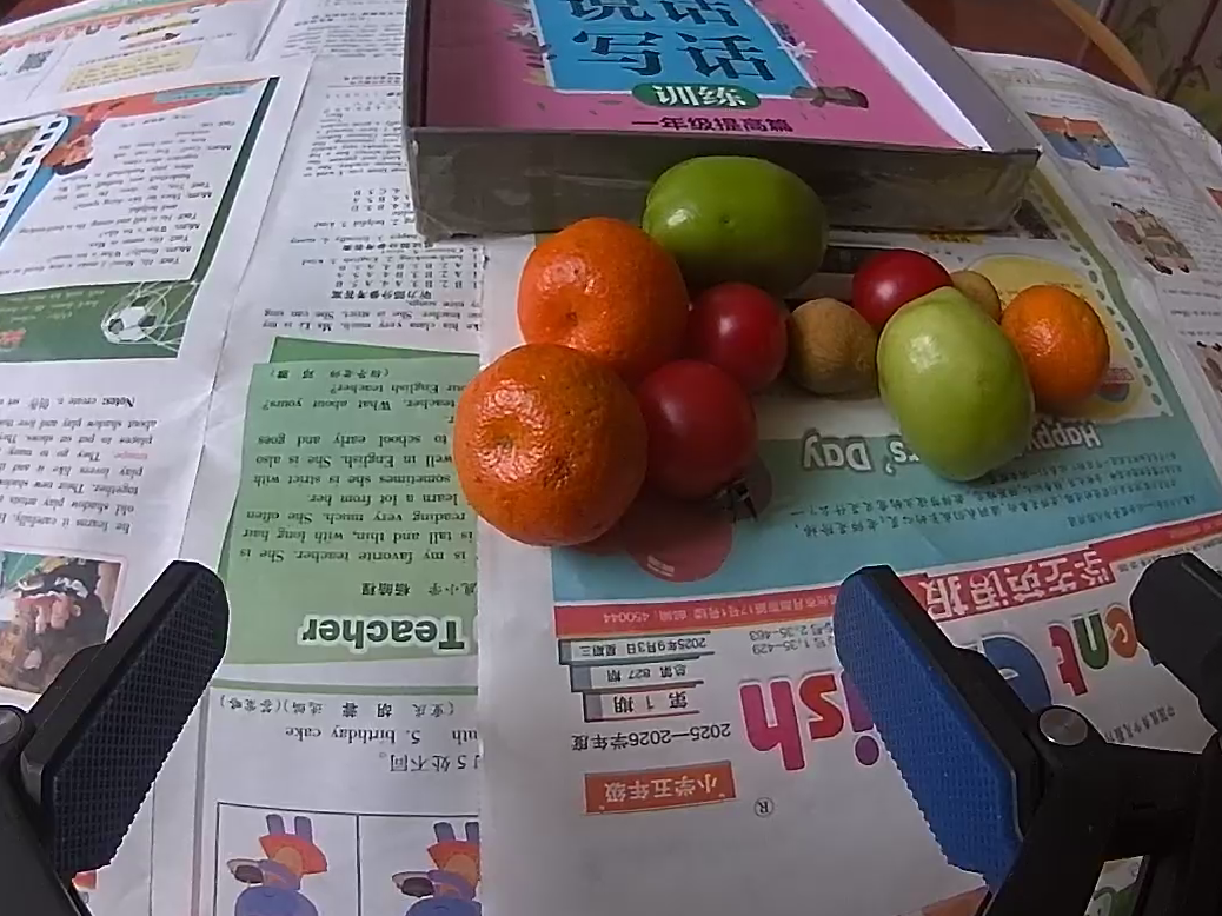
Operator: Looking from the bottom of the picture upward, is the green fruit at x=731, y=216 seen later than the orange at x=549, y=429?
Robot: yes
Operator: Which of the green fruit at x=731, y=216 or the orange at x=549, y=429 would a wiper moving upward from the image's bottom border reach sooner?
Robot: the orange
